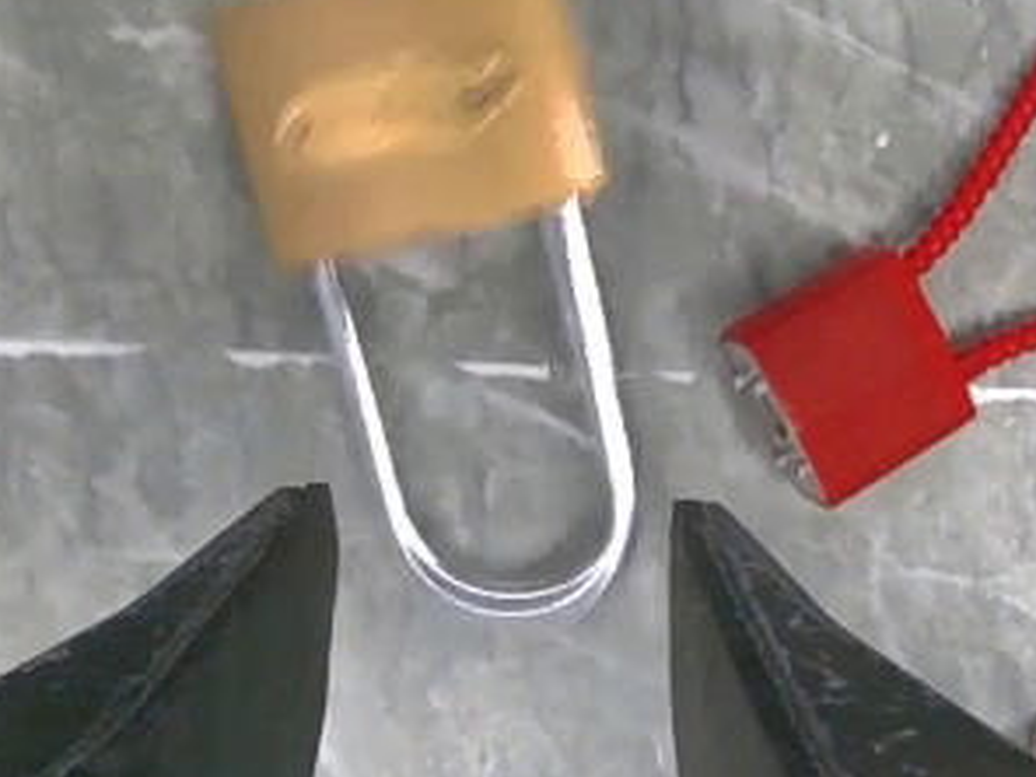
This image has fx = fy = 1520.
> For someone facing the camera, would it be right to tell them the brass padlock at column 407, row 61 is on their left compared to the red block at column 841, row 351?
no
> If a waterline drawn on the image rose steadily from its bottom edge, which of the brass padlock or the red block at column 841, row 351 would it reach last?
the brass padlock
> If the robot grabbed the red block at column 841, row 351 when it meant to grab the brass padlock, did it err to the left or right?
right
